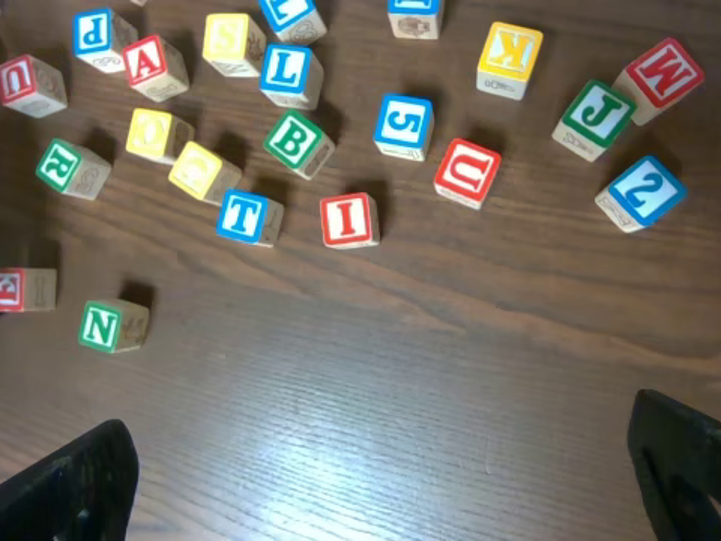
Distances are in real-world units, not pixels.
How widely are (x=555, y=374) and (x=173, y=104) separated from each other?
1.052 feet

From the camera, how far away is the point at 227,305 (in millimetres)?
341

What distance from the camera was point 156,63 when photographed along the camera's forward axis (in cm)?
32.4

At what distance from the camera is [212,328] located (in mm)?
343

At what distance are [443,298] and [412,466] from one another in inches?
4.30

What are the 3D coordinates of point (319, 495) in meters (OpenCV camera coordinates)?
(-0.027, 0.149, 0.323)

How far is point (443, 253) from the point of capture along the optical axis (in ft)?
1.020

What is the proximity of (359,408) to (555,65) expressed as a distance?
25.0 cm

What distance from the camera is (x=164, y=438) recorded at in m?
0.349

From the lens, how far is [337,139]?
32.8cm

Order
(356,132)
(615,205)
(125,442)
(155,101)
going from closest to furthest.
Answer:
(125,442)
(615,205)
(356,132)
(155,101)

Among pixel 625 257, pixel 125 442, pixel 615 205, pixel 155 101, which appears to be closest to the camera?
pixel 125 442

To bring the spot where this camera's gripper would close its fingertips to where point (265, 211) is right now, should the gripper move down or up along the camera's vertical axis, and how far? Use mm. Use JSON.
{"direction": "up", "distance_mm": 71}

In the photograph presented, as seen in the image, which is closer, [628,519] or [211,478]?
[628,519]

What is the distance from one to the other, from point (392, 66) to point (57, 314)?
12.11 inches

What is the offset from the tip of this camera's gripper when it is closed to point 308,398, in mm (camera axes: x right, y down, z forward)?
(-35, 52, 232)

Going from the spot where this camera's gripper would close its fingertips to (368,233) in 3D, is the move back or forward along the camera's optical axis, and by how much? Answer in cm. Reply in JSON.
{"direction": "forward", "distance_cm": 19.6}

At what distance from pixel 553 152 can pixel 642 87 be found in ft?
0.188

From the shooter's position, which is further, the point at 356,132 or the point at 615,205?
the point at 356,132

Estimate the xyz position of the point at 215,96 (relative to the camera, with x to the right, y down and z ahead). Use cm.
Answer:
(-10.4, -12.4, 34.8)

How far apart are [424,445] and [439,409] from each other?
25 millimetres

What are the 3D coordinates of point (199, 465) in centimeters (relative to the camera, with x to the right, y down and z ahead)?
(-11.3, 13.7, 34.3)

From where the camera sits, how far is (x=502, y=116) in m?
0.306

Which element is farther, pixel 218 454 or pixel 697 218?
pixel 218 454

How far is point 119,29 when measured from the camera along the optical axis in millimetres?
341

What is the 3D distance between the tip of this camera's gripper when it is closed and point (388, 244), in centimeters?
23.0

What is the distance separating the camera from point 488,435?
301 millimetres
